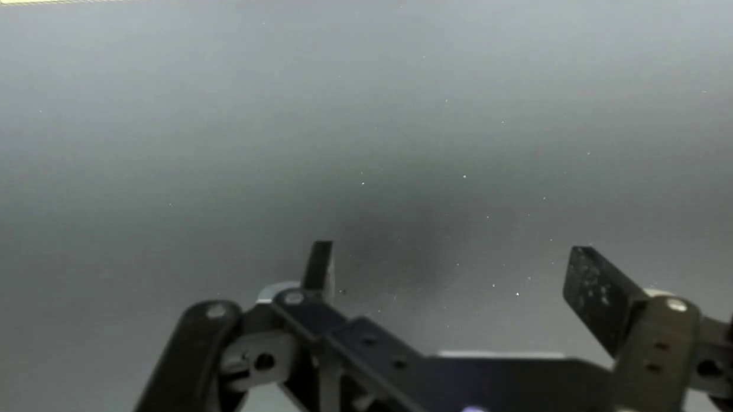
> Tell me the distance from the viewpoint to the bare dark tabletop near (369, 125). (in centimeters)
50.1 centimeters
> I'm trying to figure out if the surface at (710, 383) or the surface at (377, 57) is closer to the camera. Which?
the surface at (710, 383)
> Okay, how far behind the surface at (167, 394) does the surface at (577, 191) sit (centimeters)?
43.3 centimeters
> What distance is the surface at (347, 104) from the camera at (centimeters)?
49.4 centimeters
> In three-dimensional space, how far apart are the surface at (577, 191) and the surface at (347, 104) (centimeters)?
29.3 centimeters
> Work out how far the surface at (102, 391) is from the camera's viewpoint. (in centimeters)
62.5 centimeters
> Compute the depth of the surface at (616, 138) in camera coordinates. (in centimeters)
50.0 centimeters
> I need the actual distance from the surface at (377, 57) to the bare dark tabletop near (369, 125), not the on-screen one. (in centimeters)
7.4 centimeters
